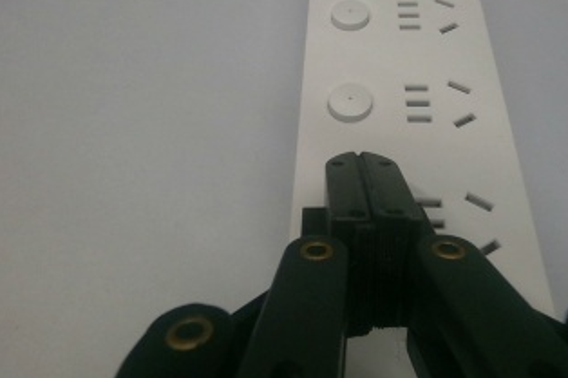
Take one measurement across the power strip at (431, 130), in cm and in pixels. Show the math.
Physical size ≈ 6.8 cm
Endpoints: (299, 130), (511, 130)
Apparent size = 511 - 299 = 212 px
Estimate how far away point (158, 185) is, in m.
0.154
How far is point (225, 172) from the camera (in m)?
0.156
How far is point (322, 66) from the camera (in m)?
0.144
